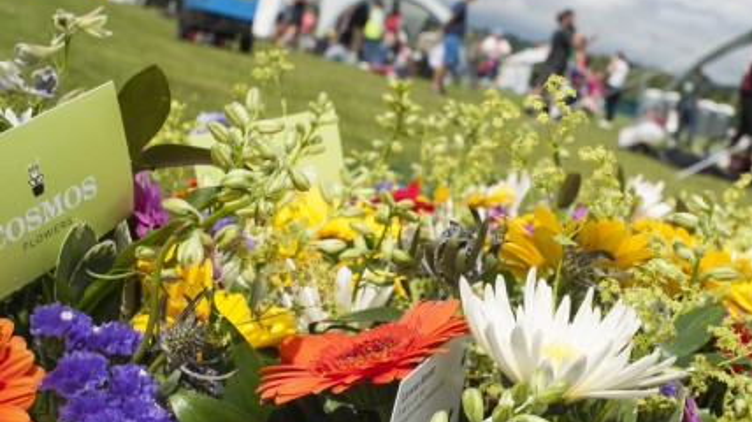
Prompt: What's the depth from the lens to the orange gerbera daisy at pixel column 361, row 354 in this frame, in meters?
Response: 0.742

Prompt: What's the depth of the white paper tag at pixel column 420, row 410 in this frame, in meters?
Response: 0.727

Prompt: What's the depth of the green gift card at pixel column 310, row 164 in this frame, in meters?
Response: 1.074

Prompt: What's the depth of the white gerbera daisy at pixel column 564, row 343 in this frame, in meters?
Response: 0.717

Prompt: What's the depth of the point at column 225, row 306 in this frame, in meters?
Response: 0.814

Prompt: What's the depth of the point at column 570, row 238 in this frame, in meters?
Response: 0.825

